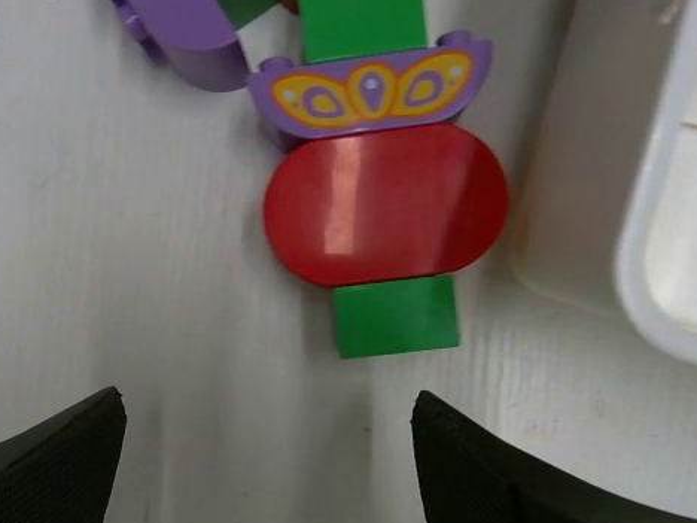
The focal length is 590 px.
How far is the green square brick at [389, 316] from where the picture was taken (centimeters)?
Around 15 cm.

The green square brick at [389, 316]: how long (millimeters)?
About 32 mm, I think.

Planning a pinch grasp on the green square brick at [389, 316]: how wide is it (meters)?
About 0.02 m.

